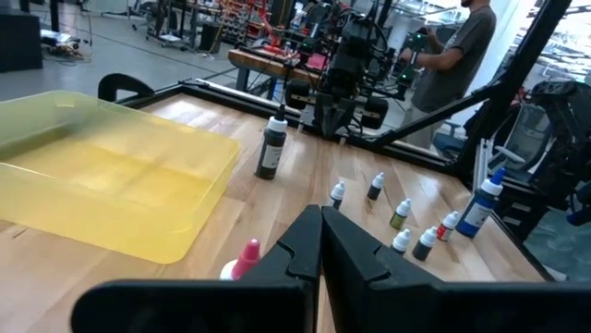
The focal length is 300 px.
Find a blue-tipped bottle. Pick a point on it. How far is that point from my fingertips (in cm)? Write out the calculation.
Where the fingertips would meet: at (325, 221), depth ~ 11.0 cm
Blue-tipped bottle: at (485, 199), depth ~ 46.6 cm
Forward = object depth - fingertip depth = 46.6 - 11.0 = 35.6 cm
Right of the fingertips ~ 28.4 cm
Down from the fingertips ~ 2.8 cm
Total distance = sqrt(forward**2 + right**2 + down**2) = sqrt(35.6**2 + 28.4**2 + 2.8**2) = 45.6 cm
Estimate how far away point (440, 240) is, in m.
0.445
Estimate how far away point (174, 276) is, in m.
0.269
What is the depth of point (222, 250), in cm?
30.9
